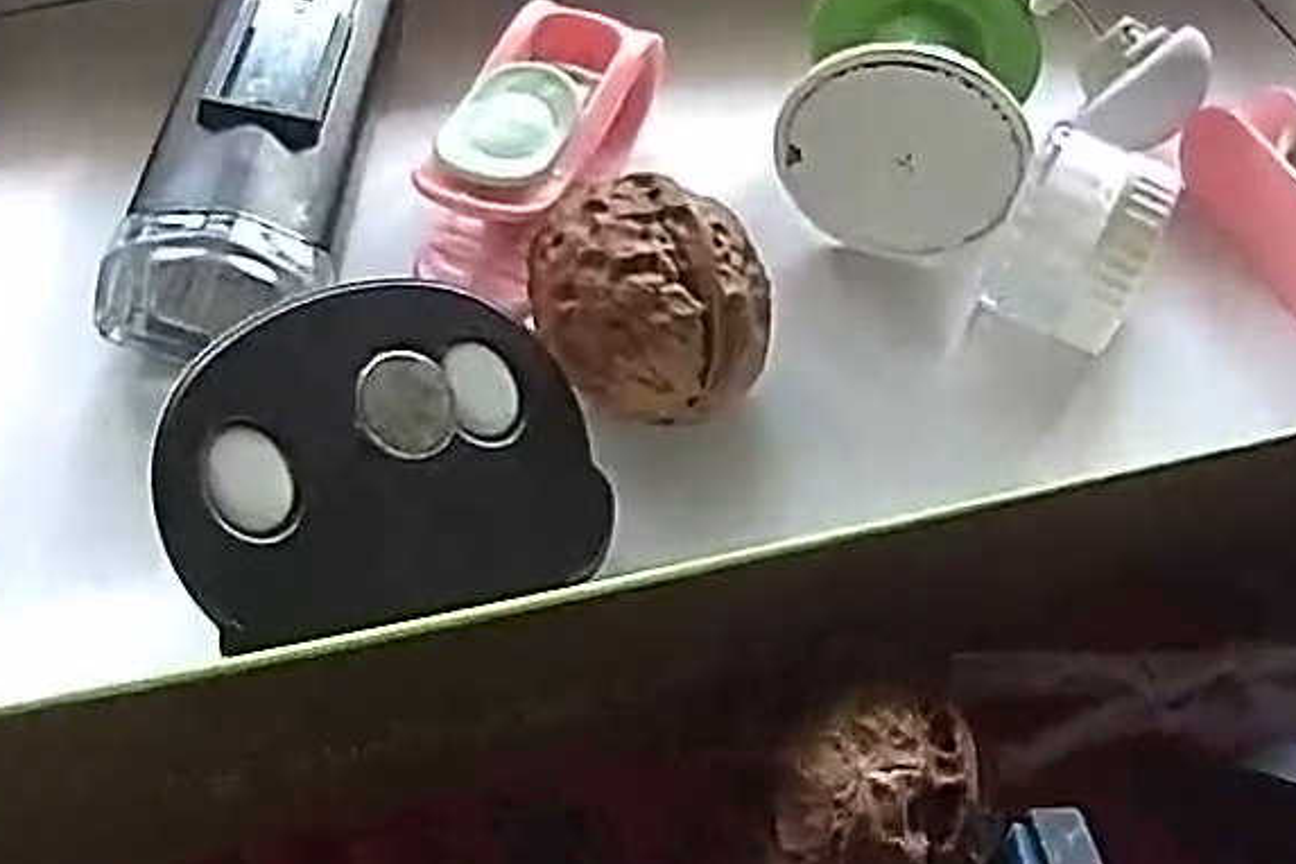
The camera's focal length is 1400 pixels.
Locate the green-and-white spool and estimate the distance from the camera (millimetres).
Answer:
column 917, row 93, 166 millimetres
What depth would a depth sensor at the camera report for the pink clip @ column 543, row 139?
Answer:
157 millimetres
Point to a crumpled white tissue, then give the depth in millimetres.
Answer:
Crumpled white tissue not visible
